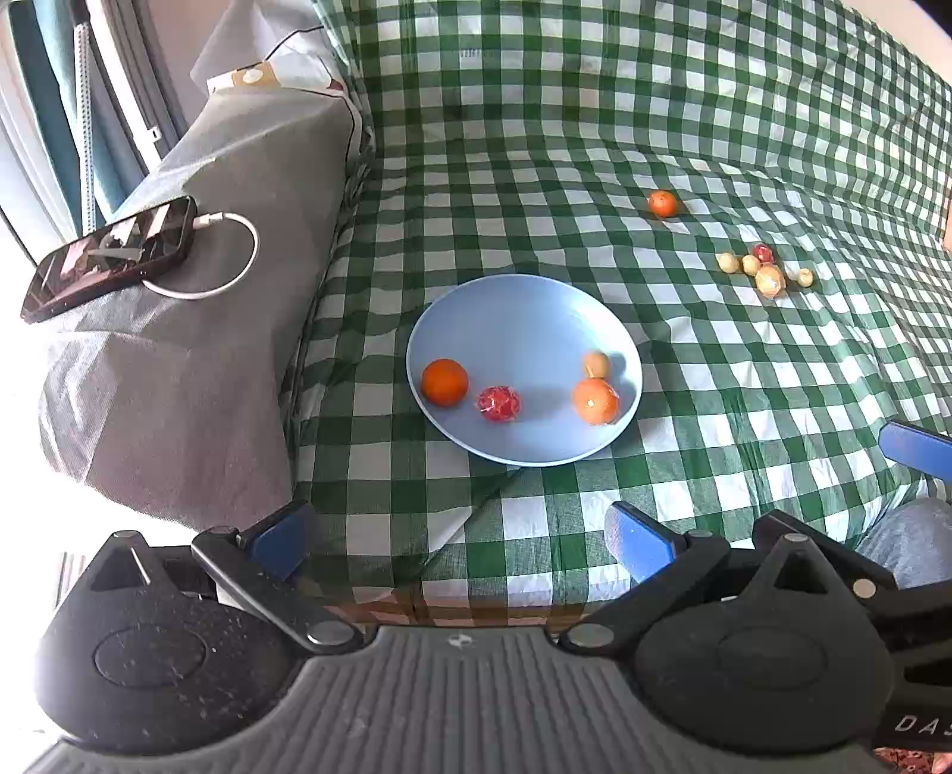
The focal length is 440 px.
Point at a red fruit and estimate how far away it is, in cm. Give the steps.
Pixel: (497, 404)
Edge pixels: (476, 403), (520, 403)
Span in pixels = 520 − 476 = 44 px
True span ≈ 3.2 cm
Distance = focal length × true span / span in pixels = 440 × 3.2 / 44 = 32.0 cm
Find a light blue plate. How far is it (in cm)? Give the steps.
Pixel: (520, 331)
Edge pixels: (411, 332), (635, 407)
Span in pixels = √((635 − 411)² + (407 − 332)²) = 236 px
True span ≈ 19.2 cm
Distance = focal length × true span / span in pixels = 440 × 19.2 / 236 = 35.8 cm
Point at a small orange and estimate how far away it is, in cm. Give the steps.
Pixel: (444, 383)
Edge pixels: (423, 371), (465, 392)
Span in pixels = √((465 − 423)² + (392 − 371)²) = 47 px
True span ≈ 3.6 cm
Distance = focal length × true span / span in pixels = 440 × 3.6 / 47 = 33.7 cm
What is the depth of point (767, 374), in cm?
37.0
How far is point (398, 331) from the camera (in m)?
0.39
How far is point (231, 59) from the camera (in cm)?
45.3
